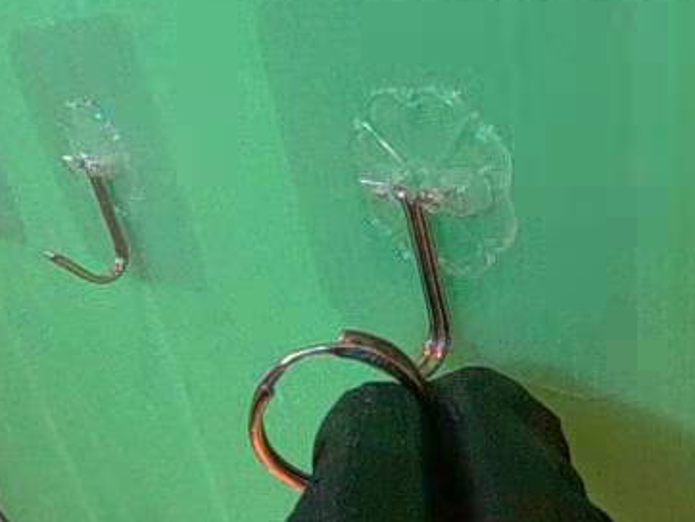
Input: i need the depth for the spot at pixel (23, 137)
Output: Seen from the camera, the spot at pixel (23, 137) lies at a depth of 182 millimetres.
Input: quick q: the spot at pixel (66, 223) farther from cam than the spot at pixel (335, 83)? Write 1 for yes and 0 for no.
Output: 1
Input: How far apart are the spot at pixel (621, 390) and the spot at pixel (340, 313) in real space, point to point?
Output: The actual distance between the spot at pixel (621, 390) and the spot at pixel (340, 313) is close to 47 millimetres.
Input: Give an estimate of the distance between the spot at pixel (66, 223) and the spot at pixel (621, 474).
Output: From the spot at pixel (66, 223) to the spot at pixel (621, 474) it is 140 millimetres.
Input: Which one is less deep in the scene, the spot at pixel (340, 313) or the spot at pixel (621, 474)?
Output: Looking at the spot at pixel (340, 313) and the spot at pixel (621, 474), the camera sits closer to the spot at pixel (621, 474).
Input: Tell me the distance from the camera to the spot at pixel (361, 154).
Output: The distance between the camera and the spot at pixel (361, 154) comes out to 106 millimetres.
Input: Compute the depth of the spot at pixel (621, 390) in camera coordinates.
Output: From where the picture was taken, the spot at pixel (621, 390) is about 90 millimetres away.
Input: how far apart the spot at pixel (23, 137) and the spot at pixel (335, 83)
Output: The spot at pixel (23, 137) and the spot at pixel (335, 83) sit about 106 millimetres from each other.
